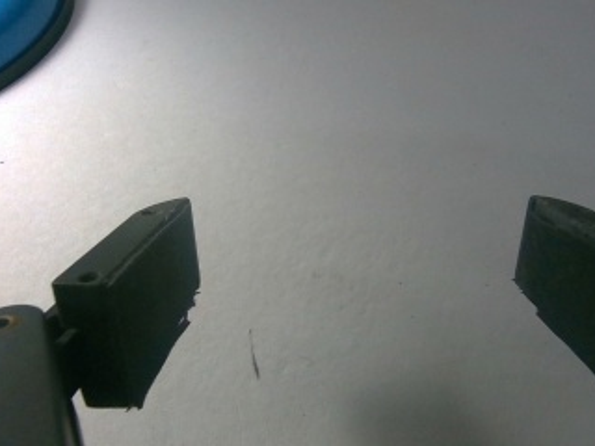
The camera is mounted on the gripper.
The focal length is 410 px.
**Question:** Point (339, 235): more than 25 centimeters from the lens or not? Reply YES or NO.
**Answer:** NO

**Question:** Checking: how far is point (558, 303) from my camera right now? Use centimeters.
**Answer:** It's about 7.7 centimeters away.

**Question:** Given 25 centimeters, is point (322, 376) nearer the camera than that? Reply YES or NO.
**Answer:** YES

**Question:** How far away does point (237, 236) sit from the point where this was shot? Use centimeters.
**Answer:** Close to 14.4 centimeters.

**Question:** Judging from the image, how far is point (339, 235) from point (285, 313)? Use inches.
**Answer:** Around 1.3 inches, point to point.

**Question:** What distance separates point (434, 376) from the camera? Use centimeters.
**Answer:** 11.6 centimeters, roughly.

